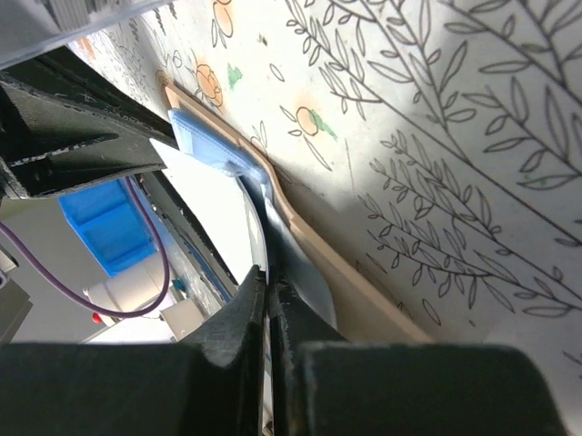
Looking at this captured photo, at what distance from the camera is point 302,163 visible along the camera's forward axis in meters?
0.114

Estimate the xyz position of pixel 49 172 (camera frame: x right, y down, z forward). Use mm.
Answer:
(-122, -23, 191)

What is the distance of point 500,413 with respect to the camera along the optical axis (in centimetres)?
3.1

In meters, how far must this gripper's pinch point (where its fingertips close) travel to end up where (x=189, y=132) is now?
0.068

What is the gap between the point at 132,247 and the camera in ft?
2.731

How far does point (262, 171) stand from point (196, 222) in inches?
7.50

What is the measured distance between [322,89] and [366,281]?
5.7cm

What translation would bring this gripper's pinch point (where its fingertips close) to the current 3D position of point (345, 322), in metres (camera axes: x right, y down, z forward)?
(0.027, 0.016, -0.014)

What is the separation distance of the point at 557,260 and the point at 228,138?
4.50 inches

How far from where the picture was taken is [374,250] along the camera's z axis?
4.19 inches

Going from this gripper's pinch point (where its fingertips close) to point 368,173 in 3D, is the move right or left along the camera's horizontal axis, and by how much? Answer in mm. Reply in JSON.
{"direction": "right", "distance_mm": 26}

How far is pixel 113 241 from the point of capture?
792 millimetres

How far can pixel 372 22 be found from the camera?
0.068 meters

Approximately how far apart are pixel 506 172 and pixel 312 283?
0.269 ft

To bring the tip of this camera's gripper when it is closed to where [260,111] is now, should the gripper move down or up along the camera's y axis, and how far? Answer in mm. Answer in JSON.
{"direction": "up", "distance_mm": 52}

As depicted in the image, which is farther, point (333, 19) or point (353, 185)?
point (353, 185)

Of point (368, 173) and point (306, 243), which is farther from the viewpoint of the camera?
point (306, 243)

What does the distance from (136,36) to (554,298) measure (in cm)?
19.4

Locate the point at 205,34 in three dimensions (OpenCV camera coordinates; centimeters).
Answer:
(-2.7, -5.8, 12.3)

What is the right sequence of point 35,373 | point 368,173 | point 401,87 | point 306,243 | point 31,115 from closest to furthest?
1. point 35,373
2. point 401,87
3. point 368,173
4. point 306,243
5. point 31,115

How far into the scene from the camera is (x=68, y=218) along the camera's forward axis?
0.714 metres

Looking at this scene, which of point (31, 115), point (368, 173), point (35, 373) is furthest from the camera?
point (31, 115)

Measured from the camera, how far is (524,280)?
0.231ft

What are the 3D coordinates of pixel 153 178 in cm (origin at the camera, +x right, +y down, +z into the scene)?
(-13.0, -3.7, 36.5)

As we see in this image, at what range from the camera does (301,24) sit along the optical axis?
84mm

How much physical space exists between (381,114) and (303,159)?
0.038 meters

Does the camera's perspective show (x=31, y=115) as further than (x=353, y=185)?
Yes
